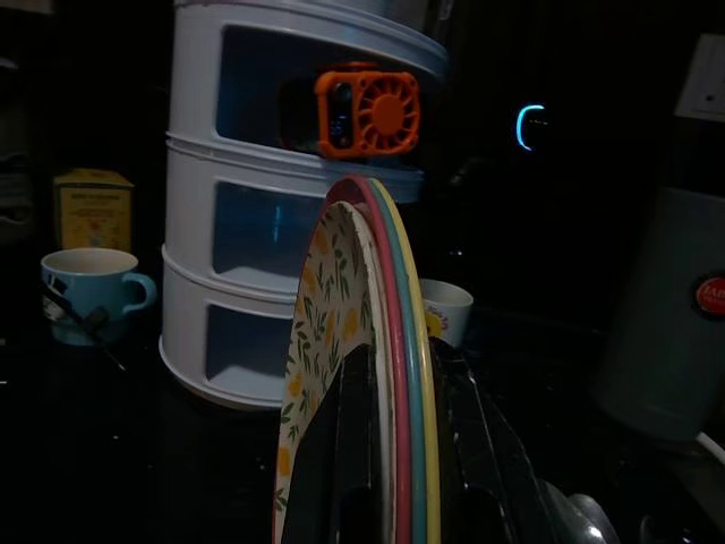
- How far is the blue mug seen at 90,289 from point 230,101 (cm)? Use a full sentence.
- As the crow flies, the blue mug seen at 90,289 to point 230,101 is 23.0 cm.
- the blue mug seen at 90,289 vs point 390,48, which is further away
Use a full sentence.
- In this photo, of the blue mug seen at 90,289 and point 390,48, the more distant one is the blue mug seen at 90,289.
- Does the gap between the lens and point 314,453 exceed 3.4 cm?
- Yes
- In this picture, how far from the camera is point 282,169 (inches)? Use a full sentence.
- In this image, the depth of point 282,169 is roughly 13.5 in.
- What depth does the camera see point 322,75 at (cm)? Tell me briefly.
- Point 322,75 lies at roughly 31.7 cm from the camera.
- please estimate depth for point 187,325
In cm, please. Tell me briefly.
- The depth of point 187,325 is 40.2 cm.
